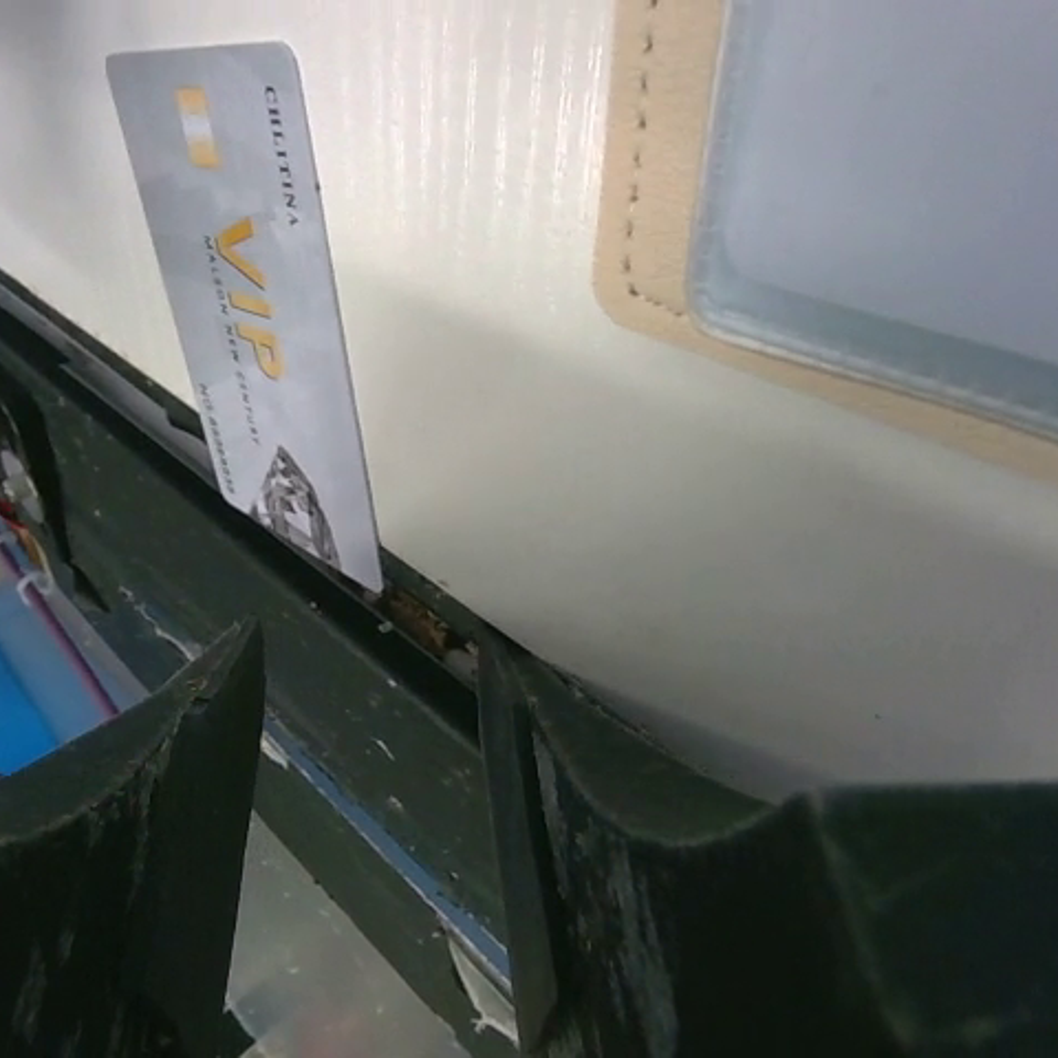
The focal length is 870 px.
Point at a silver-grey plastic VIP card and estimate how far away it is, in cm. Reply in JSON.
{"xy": [210, 115], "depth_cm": 12.8}
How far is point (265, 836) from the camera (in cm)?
29.7
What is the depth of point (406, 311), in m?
0.11
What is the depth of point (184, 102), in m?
0.13
